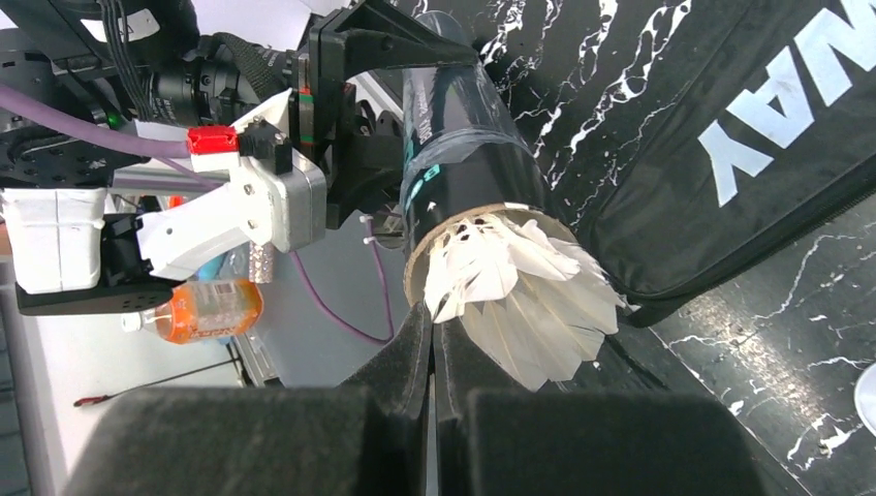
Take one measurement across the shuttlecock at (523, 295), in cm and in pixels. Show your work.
True size ~ 6.6 cm
Endpoints: (438, 235), (598, 349)
Apparent size = sqrt((598 - 438)**2 + (349 - 235)**2) = 196 px
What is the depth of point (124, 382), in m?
2.079
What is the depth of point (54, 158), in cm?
25.2
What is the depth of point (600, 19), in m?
0.387
